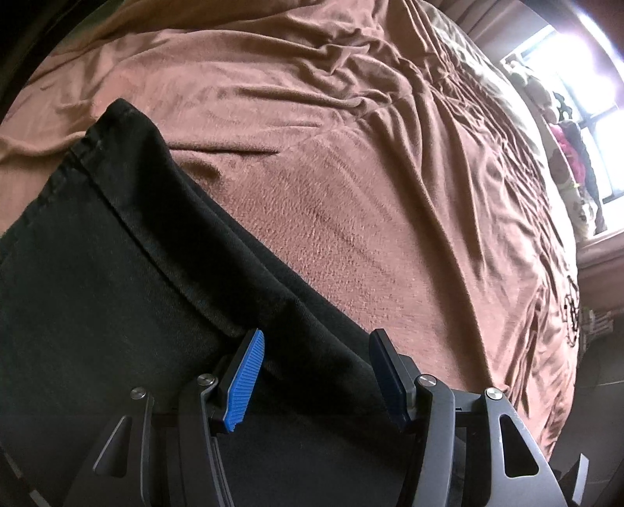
<question>Where in the image do you see the pants, and how far from the camera (in centimetres)?</question>
<answer>(117, 296), 8.5 cm</answer>
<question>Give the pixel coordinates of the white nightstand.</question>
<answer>Not in frame</answer>
